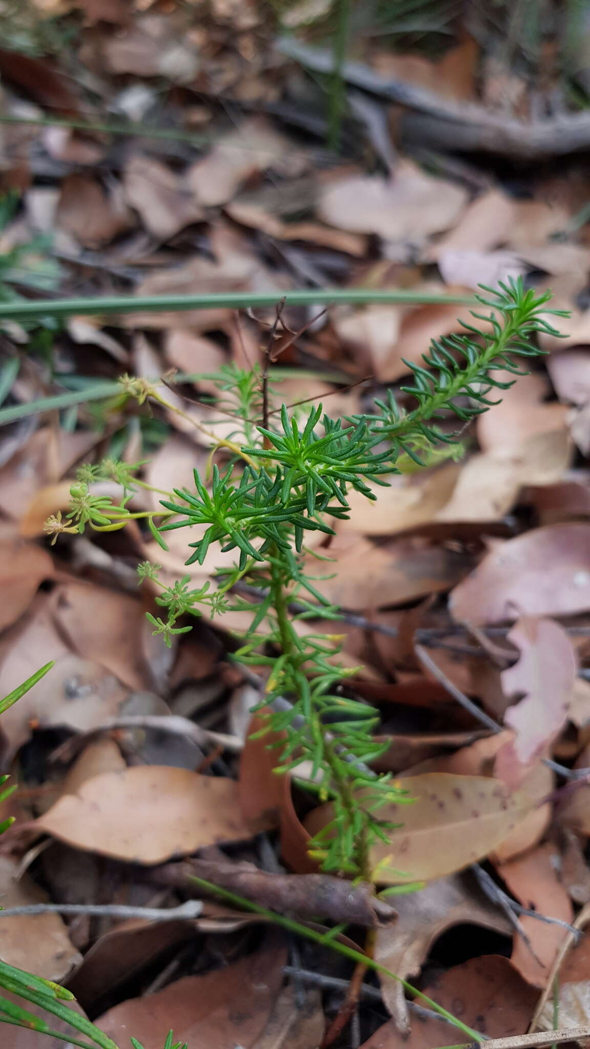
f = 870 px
Farther one, the dry stick at (483, 714) or the slender green branch at (337, 948)? Answer: the dry stick
The thin twig at (155, 725) — depth? Answer: 13.3 inches
Estimate the real-world distance between the thin twig at (155, 725) and the dry brown leaf at (441, 824). Answer: 4.5 inches
If I'm looking through this camera, how far away is the surface at (446, 493)? Answer: 14.9 inches
So how far away from us is the surface at (40, 737) in this picture? Answer: 13.5 inches
Tell me: the dry brown leaf at (441, 824) or the surface at (580, 569), which is nearer the camera? Answer: the dry brown leaf at (441, 824)
